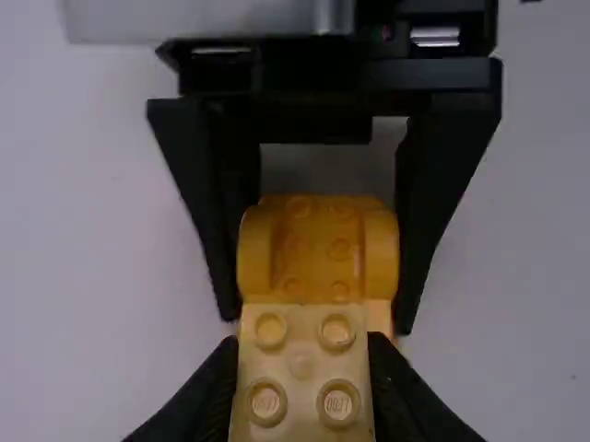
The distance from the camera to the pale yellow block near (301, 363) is 0.08 meters.
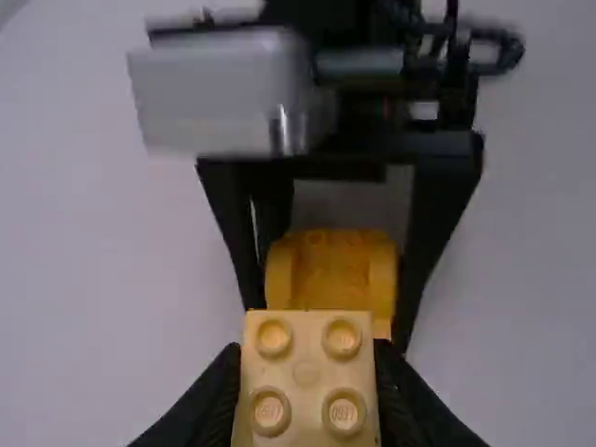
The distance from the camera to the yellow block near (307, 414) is 0.08 meters.
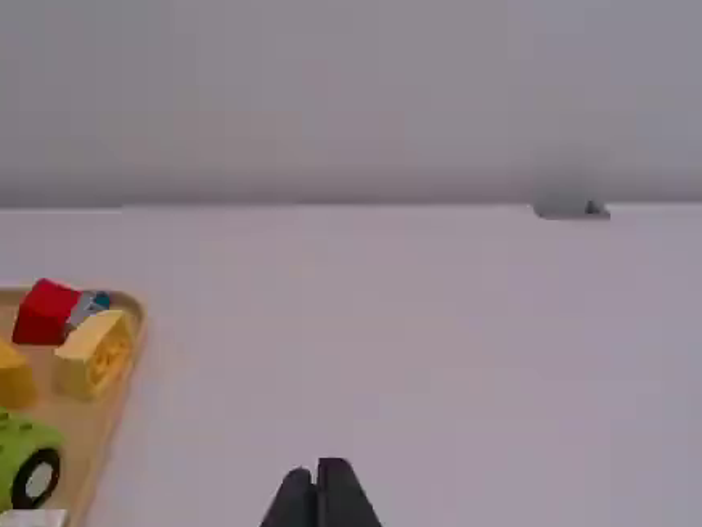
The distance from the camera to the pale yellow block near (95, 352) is 0.34 meters.
